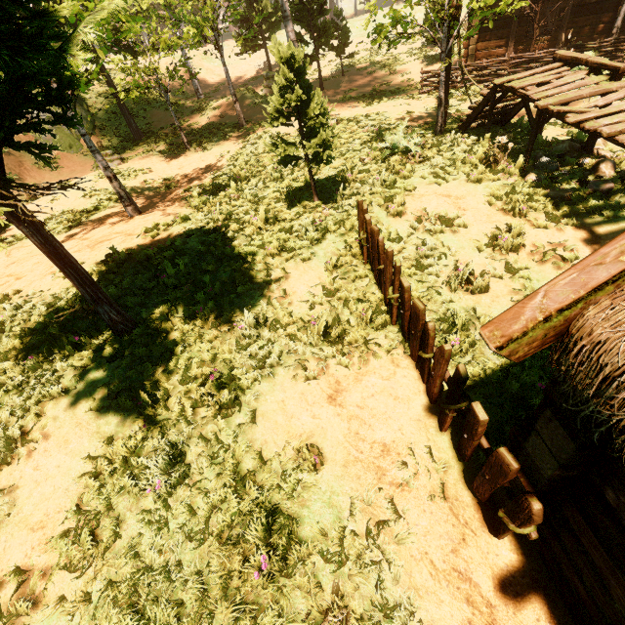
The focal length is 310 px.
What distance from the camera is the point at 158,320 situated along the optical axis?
593 cm

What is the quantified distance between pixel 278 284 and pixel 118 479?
4151 mm

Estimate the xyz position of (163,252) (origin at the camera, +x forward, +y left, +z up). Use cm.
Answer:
(741, 353, 142)

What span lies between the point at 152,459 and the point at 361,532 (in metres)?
2.71

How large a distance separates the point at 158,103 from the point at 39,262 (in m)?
20.7

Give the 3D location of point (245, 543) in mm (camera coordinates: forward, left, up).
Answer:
(3604, 771, -2663)

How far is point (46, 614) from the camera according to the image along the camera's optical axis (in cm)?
333

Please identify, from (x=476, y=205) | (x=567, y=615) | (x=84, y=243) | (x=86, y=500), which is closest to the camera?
(x=567, y=615)

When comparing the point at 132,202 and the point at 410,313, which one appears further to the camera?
the point at 132,202

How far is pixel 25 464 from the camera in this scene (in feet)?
14.8

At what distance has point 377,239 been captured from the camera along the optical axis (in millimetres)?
5379

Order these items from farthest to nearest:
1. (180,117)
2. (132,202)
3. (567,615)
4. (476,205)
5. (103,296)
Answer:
(180,117), (132,202), (476,205), (103,296), (567,615)

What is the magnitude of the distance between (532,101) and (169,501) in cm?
1021

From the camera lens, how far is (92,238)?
31.3ft

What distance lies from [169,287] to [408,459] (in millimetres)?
5496

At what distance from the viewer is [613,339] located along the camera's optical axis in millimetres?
1438

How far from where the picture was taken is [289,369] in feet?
17.3

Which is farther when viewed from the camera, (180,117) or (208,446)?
(180,117)

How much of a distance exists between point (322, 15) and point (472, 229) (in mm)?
19284

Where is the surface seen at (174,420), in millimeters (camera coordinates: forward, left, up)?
(4605, 2036, -1590)

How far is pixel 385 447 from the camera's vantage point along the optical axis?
169 inches

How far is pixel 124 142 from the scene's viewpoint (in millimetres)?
21047

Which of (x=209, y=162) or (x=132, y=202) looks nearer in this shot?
(x=132, y=202)
